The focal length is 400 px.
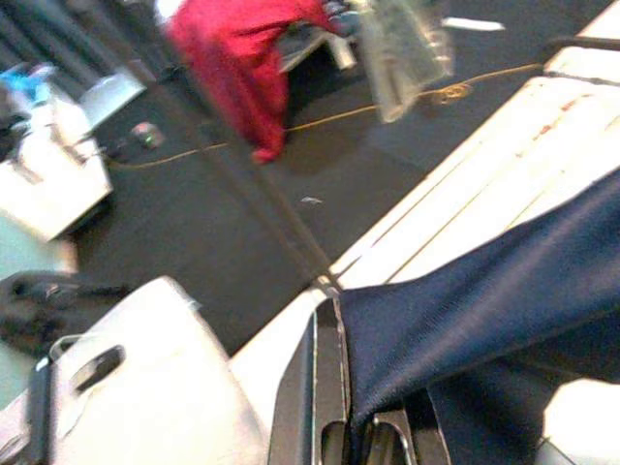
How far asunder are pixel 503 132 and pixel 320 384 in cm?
130.3

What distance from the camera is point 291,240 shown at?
38.76 inches

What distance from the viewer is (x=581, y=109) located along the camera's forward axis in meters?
1.118

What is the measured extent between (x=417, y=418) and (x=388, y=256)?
1.061 m

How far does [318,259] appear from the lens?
35.79 inches

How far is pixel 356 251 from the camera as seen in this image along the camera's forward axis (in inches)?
45.51

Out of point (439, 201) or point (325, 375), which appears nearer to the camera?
point (325, 375)

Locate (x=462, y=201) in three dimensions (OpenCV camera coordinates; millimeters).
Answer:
(416, -85, 1099)

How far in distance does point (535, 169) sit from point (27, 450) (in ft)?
4.351

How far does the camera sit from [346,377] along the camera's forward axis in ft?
0.236

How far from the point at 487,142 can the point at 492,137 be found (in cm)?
2.7

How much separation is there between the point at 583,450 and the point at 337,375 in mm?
879

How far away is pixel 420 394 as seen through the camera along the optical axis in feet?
0.217

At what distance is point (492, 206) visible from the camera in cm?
105.1

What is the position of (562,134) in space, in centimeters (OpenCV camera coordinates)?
(69.8, -27.6, 109.7)

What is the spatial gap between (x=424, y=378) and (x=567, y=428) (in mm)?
879

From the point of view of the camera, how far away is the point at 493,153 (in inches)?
45.59

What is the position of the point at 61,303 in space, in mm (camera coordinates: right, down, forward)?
(-756, 214, 1169)

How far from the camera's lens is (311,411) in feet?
0.225
